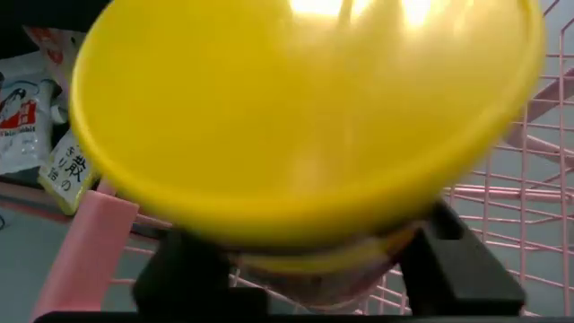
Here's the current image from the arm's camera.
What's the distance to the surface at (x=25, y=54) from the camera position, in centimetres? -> 55.1
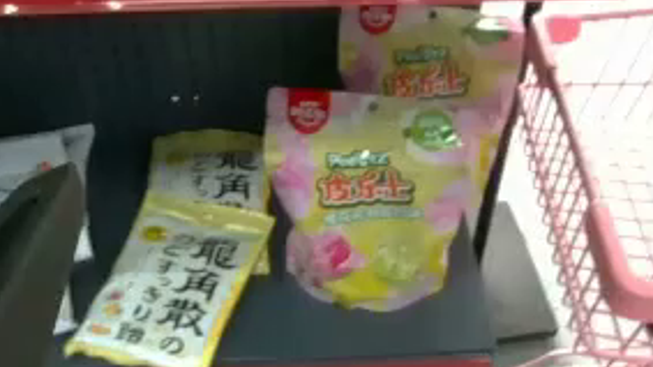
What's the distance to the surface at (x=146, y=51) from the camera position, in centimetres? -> 76.0
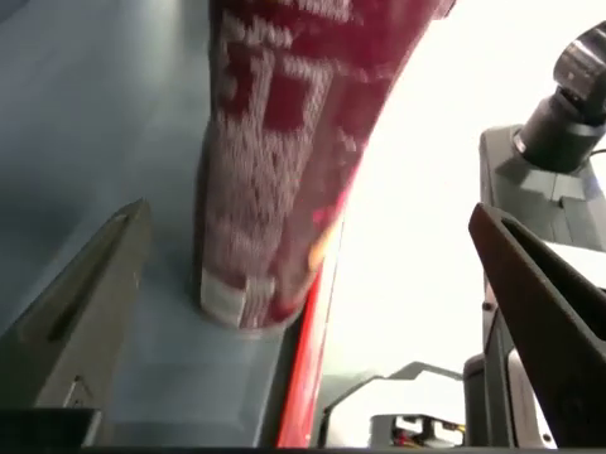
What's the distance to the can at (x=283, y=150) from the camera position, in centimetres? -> 12.0
